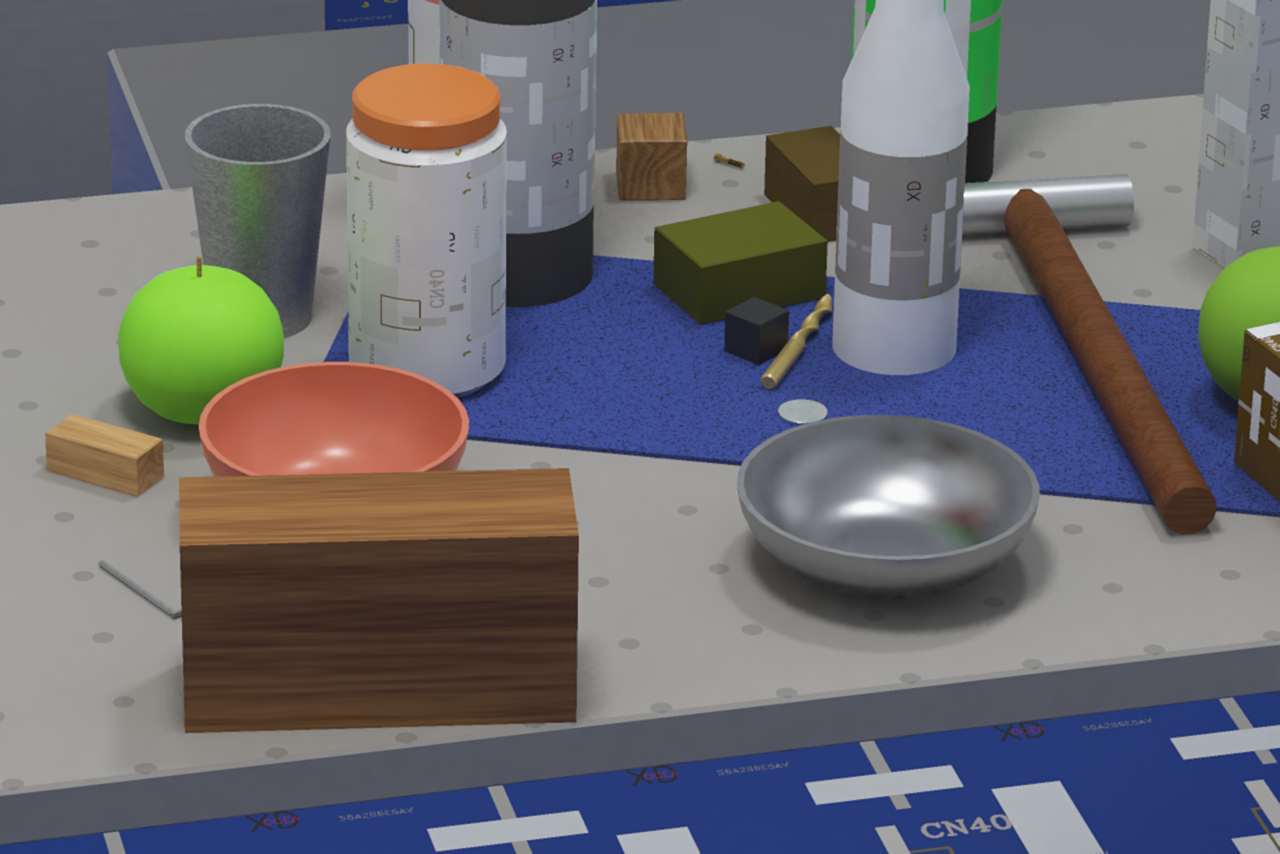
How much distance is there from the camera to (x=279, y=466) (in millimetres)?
2371

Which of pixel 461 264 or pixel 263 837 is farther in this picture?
pixel 263 837

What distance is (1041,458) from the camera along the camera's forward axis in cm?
240.4

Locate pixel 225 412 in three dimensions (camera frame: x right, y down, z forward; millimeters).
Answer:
(-189, -7, 2356)

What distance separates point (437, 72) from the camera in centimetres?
242.3

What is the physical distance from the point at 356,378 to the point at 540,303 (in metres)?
0.18

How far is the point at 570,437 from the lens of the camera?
241.4cm

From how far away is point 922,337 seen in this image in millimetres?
2469

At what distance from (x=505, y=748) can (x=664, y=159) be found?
53.0 cm

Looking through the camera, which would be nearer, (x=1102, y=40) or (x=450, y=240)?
(x=450, y=240)

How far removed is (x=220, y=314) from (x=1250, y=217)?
53.3 cm

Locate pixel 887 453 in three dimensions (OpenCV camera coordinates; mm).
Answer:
(113, 12, 2359)

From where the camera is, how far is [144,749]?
216.7cm

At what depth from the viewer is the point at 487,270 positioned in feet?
7.94

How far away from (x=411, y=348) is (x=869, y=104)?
0.797ft

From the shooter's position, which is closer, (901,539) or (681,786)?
(901,539)

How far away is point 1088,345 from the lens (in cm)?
246.5
